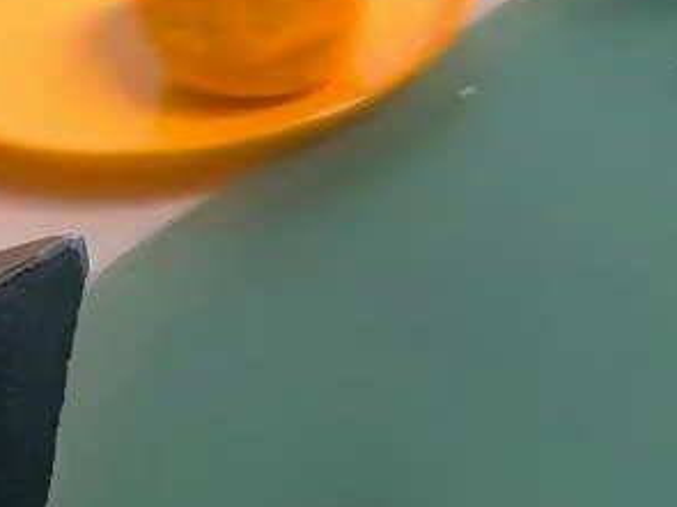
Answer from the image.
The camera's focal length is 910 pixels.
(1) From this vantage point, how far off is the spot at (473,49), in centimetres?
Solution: 28.1 cm.
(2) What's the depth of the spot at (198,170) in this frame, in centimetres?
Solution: 24.6 cm.
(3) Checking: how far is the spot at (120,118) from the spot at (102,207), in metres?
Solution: 0.035 m.
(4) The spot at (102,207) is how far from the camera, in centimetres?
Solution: 23.9 cm.
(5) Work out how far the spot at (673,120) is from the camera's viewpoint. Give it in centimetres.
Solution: 25.5 cm.
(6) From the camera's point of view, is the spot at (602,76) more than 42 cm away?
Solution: No.
